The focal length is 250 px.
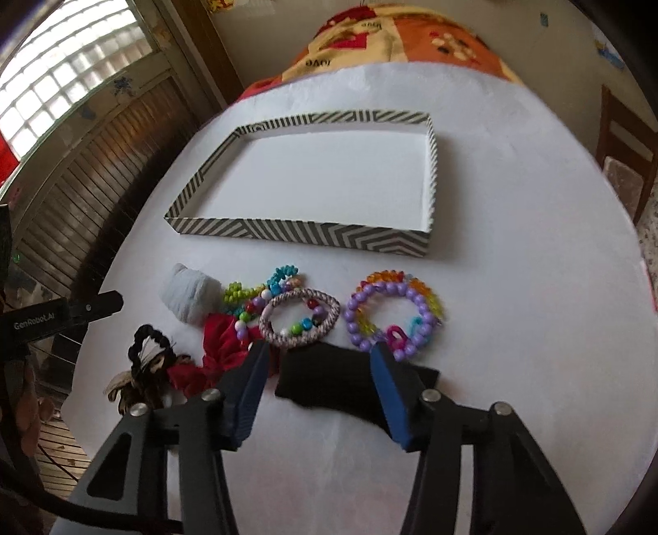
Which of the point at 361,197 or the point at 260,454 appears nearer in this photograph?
the point at 260,454

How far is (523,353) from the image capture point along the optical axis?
146 mm

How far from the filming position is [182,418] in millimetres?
62

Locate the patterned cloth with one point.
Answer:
[391,45]

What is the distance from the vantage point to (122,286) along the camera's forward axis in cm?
31.3

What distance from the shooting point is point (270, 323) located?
0.657 ft

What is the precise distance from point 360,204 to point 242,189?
0.175 m

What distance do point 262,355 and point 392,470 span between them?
13.2 cm

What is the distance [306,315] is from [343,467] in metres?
0.129

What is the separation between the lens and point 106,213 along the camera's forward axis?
0.405 m

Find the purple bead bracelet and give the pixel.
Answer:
(415, 296)

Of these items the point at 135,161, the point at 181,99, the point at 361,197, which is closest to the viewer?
the point at 361,197

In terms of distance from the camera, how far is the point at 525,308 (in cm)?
16.2

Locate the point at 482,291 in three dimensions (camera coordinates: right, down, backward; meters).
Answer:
(0.140, 0.008, -0.181)

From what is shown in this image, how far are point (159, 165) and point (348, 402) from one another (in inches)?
27.45

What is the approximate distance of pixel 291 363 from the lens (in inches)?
6.84

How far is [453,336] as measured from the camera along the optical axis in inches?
6.78

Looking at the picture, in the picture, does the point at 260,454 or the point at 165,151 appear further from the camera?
the point at 165,151

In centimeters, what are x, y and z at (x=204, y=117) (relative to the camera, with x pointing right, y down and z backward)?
(-36.4, -52.3, -62.3)

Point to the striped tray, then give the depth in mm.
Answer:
[296,234], 238 mm
